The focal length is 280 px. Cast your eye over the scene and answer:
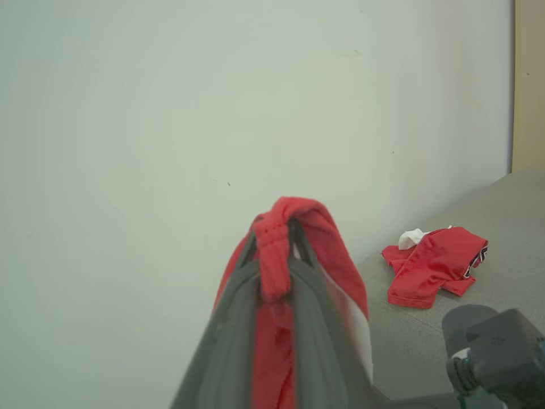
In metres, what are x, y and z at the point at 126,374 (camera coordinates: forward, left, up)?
(0.544, 0.303, -0.353)

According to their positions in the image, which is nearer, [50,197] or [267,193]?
[50,197]

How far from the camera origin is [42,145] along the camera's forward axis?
17.29 inches

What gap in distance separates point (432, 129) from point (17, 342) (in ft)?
4.138

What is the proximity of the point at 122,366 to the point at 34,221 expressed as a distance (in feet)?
1.089

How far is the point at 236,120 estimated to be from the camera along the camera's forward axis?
1.997 feet

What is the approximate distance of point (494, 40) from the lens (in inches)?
43.97

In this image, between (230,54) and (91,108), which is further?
(230,54)

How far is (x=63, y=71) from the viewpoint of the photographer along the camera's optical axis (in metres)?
0.442

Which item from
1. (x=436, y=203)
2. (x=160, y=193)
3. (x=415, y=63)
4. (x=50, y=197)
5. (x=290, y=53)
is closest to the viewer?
(x=50, y=197)

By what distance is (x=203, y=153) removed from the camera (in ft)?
1.907

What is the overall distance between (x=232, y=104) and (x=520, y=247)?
0.696 metres

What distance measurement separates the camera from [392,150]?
885 mm

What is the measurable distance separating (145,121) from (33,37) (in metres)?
0.199

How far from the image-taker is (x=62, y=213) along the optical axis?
464 mm

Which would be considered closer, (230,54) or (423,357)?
(423,357)

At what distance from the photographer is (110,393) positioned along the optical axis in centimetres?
53.0

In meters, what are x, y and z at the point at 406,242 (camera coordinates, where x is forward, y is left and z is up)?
(0.590, -0.293, -0.083)

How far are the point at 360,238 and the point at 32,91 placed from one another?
84.2 cm

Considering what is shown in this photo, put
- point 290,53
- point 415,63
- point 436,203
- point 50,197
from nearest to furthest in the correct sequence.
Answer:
point 50,197
point 290,53
point 415,63
point 436,203

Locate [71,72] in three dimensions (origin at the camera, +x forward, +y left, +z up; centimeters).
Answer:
(44.7, 33.1, 21.8)

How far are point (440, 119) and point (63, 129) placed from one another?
1117 millimetres

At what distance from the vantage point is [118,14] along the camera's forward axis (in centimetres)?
47.0
